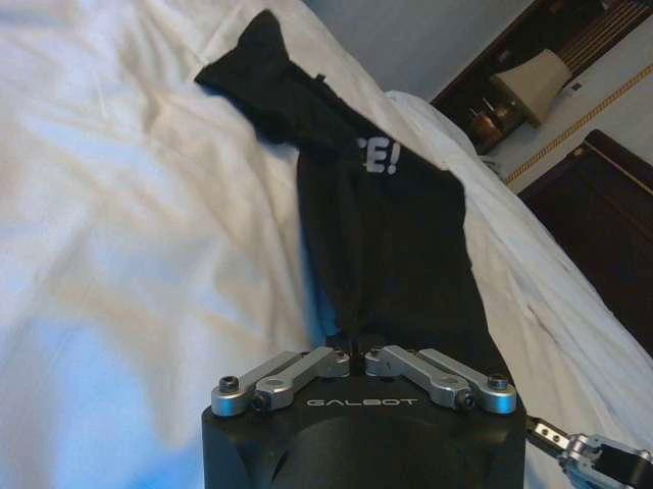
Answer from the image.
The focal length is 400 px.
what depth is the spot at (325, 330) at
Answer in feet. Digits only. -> 1.0
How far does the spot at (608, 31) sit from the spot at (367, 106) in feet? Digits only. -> 8.0
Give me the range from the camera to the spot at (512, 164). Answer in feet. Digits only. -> 8.4
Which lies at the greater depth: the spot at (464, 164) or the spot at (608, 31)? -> spot at (608, 31)
